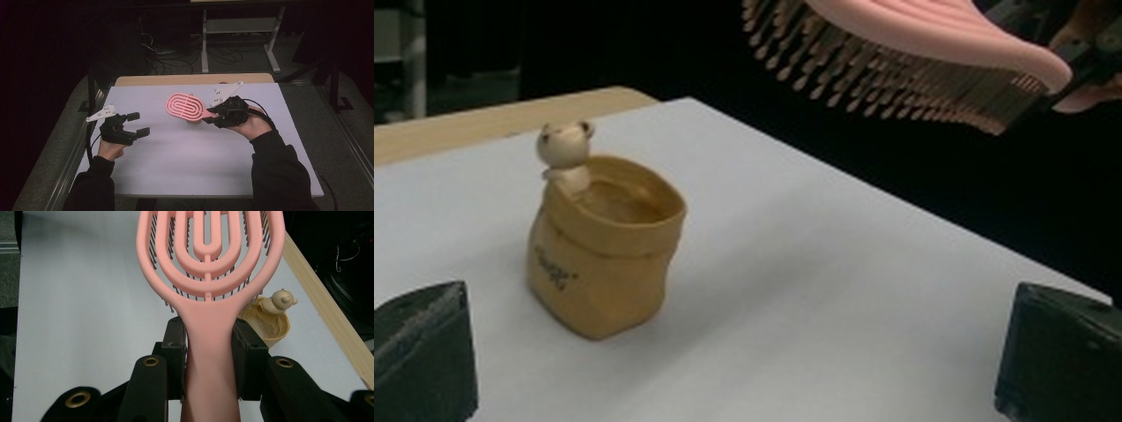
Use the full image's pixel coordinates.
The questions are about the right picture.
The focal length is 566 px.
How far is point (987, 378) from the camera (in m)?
0.382
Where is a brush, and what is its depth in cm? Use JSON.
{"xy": [902, 35], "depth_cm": 13.9}
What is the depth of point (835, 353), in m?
0.363
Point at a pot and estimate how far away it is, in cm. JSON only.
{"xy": [604, 259], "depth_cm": 28.4}
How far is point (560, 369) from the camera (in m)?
0.293
